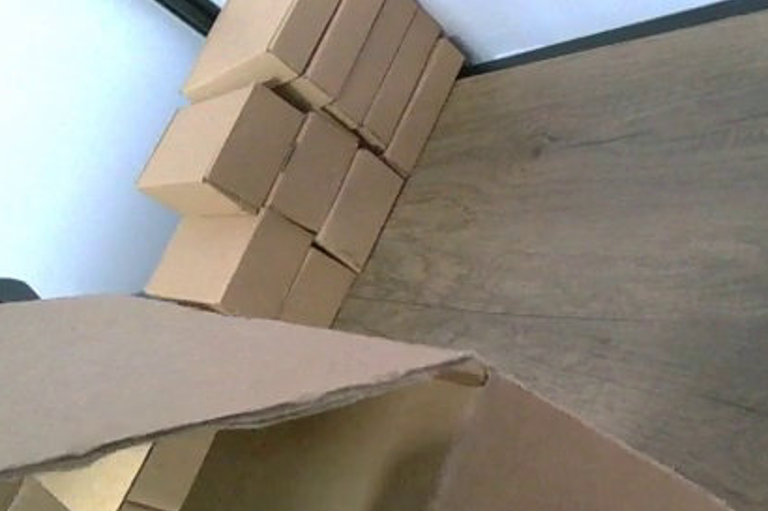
the paper box @ <306, 191> aperture needed = 5 cm
the paper box @ <306, 191> major axis length = 9 cm
distance between the cardboard @ <218, 160> and the paper box @ <306, 191> = 8 cm
